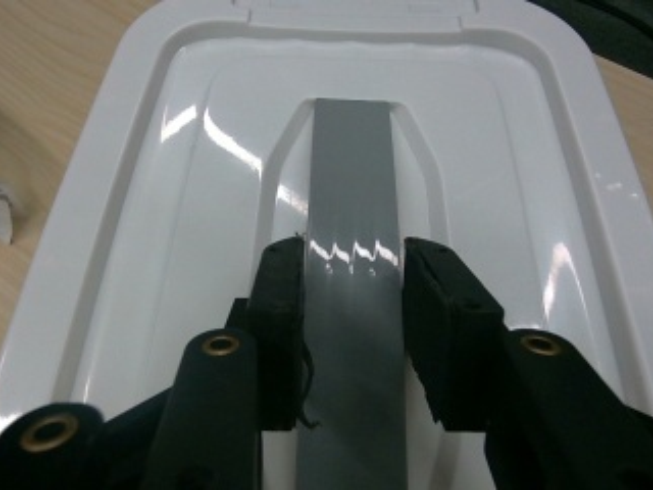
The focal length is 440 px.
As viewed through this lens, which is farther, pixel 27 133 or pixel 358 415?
pixel 27 133

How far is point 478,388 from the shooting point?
78mm

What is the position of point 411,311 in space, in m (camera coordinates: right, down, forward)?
(0.018, 0.014, 0.096)

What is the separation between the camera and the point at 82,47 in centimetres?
33.9

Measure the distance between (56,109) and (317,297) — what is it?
0.299 meters

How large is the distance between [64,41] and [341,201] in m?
0.331

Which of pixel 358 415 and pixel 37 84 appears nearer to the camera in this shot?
pixel 358 415

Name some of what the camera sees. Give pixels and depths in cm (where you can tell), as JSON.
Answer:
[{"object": "grey handle", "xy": [352, 174], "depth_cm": 14.2}, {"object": "white lid", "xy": [190, 215]}]

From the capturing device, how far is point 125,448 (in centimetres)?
6.0

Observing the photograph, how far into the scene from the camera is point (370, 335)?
0.338ft

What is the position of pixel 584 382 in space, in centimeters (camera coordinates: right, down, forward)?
(3.6, 1.9, 6.3)

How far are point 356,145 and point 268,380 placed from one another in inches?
3.79

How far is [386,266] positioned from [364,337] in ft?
0.075

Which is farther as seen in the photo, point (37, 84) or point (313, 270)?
point (37, 84)

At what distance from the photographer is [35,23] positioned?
35.0cm

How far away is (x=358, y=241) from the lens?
123 mm

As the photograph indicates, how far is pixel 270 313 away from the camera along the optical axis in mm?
76

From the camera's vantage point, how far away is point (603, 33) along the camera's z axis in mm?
1293
